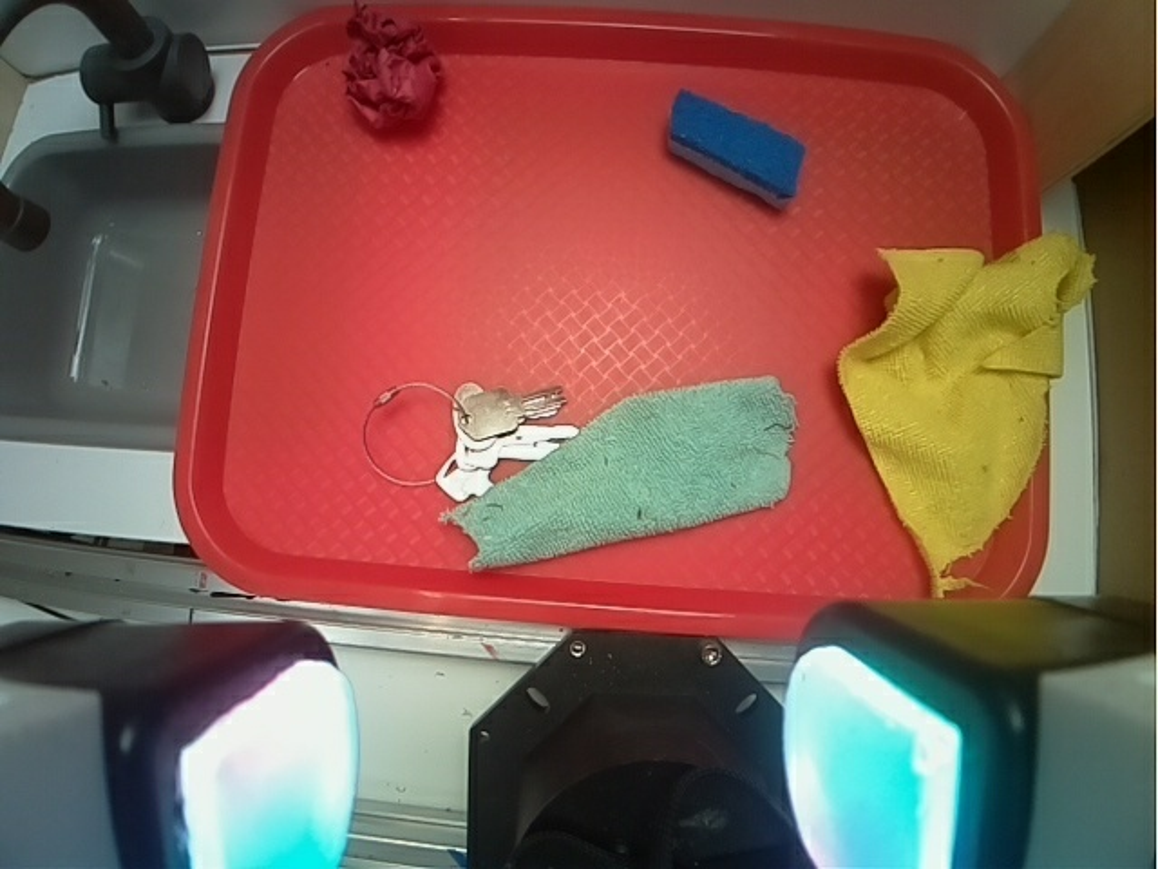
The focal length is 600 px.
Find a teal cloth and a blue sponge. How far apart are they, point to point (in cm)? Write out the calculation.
Teal cloth: at (643, 471), depth ~ 27.5 cm
Blue sponge: at (739, 149), depth ~ 28.4 cm
Difference across the image ~ 16.3 cm
Depth difference = 28.4 - 27.5 = 0.9 cm
Distance = sqrt(difference across the image**2 + depth difference**2) = sqrt(16.3**2 + 0.9**2) = 16.3 cm
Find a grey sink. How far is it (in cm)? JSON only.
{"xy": [100, 310], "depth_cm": 30.8}
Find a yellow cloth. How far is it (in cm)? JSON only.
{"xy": [968, 397], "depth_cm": 26.4}
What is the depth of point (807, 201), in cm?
29.8
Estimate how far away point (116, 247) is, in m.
0.311
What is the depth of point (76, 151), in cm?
31.6
